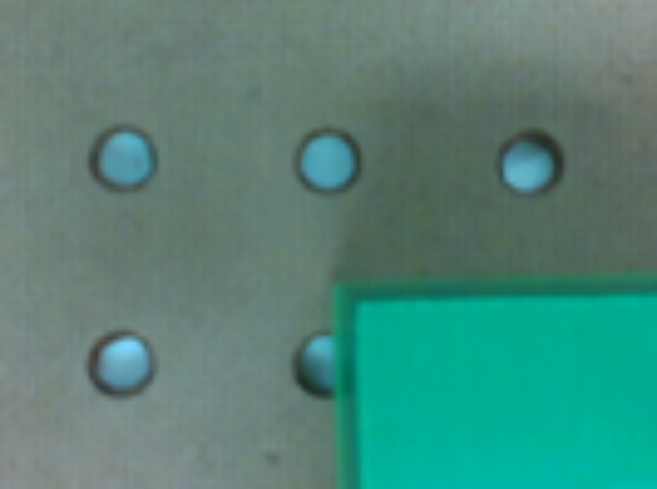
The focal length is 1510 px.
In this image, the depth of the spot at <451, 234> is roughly 7.5 in.
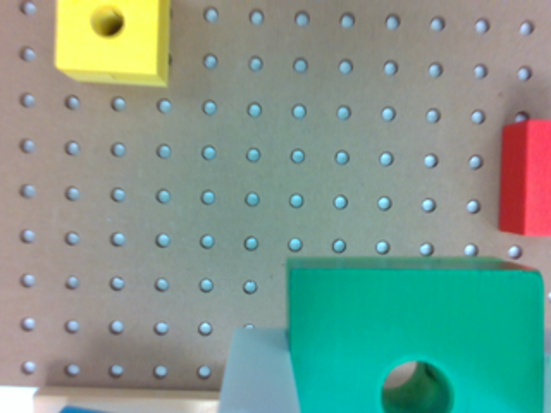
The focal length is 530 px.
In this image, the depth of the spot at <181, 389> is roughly 12.1 in.
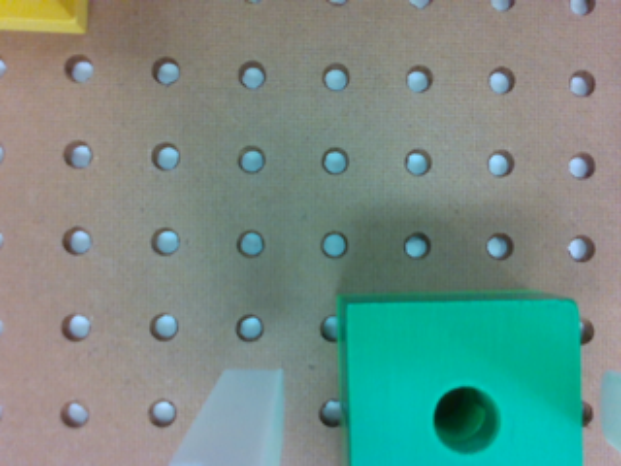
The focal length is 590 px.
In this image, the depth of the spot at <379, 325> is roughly 5.9 in.
